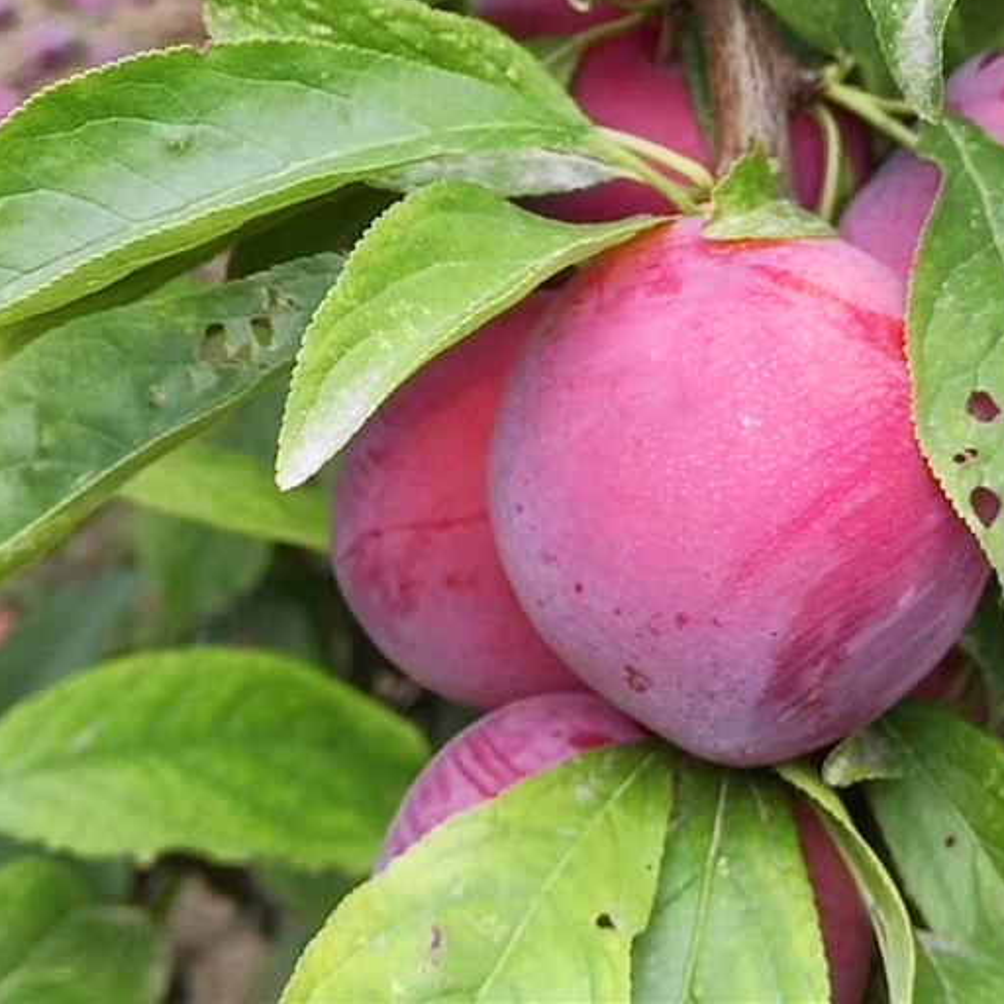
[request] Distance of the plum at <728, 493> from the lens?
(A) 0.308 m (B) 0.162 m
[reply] A
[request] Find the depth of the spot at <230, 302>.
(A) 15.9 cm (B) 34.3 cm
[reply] B
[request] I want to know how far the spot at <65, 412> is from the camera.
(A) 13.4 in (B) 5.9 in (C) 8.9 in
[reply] A
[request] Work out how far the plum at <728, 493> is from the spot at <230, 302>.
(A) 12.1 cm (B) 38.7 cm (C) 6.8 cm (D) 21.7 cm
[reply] C
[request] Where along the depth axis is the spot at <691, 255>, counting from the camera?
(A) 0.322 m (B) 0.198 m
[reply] A
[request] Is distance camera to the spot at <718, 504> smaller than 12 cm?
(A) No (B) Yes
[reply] A
